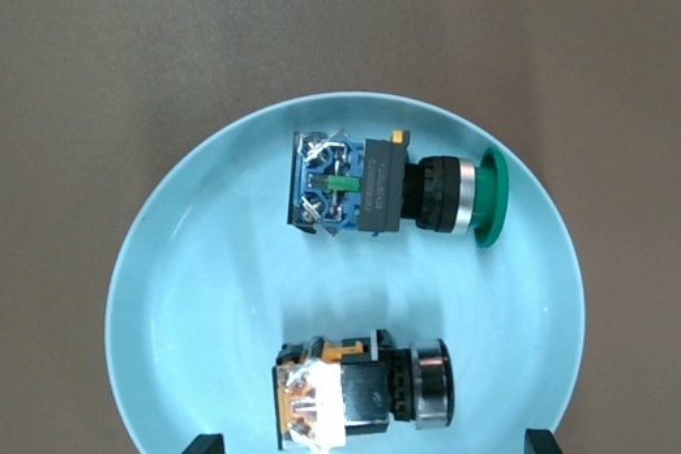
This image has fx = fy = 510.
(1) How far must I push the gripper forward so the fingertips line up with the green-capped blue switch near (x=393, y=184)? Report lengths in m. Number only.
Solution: 0.024
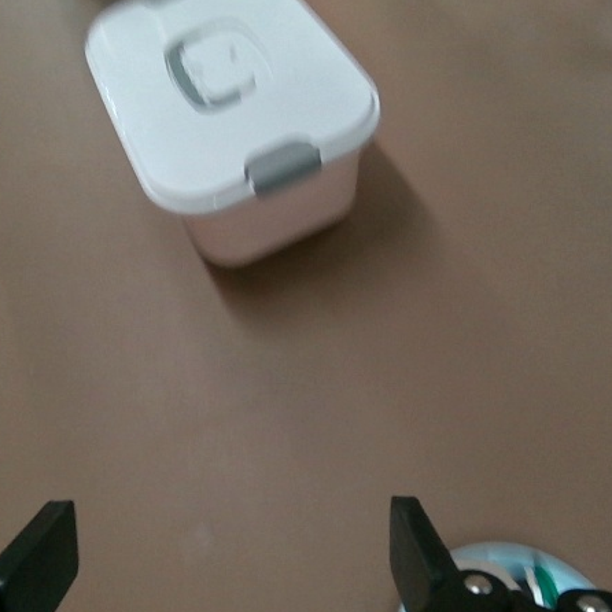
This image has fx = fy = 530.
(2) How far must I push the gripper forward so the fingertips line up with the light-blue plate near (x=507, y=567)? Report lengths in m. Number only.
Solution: 0.240
